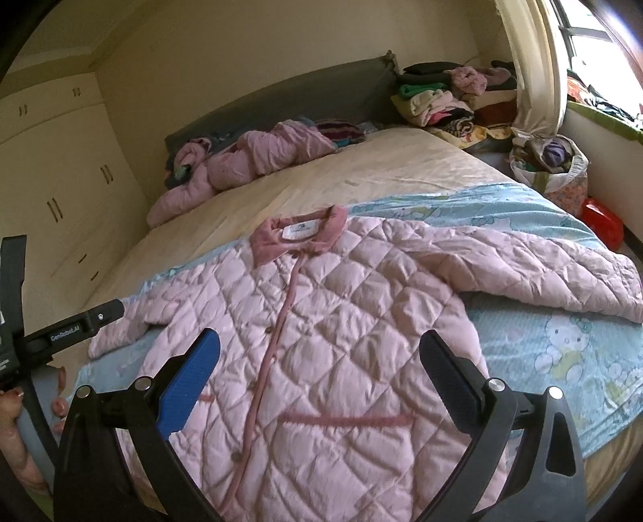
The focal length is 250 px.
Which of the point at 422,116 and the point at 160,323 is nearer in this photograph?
the point at 160,323

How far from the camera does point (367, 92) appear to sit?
155.1cm

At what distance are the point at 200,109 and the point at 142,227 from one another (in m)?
1.439

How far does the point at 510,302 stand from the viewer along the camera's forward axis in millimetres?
271

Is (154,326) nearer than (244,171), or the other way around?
(154,326)

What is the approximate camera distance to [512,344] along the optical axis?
0.224m

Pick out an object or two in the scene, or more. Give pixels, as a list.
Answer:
- bag [555, 168]

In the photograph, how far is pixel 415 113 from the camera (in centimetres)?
127.6

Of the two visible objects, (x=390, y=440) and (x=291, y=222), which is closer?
(x=390, y=440)

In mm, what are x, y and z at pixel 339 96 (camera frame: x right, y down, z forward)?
(153, -1293, 1591)

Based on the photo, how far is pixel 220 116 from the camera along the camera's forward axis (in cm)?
172.9

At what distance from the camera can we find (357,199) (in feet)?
2.323

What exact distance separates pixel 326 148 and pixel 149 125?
2.069 m

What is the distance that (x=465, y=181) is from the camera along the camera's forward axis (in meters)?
0.612

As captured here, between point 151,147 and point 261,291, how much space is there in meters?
2.594

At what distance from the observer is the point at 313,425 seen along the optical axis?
0.217 m

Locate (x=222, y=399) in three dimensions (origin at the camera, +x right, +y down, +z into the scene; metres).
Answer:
(-0.126, 0.176, 0.269)

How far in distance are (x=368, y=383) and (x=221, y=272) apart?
41.7 cm
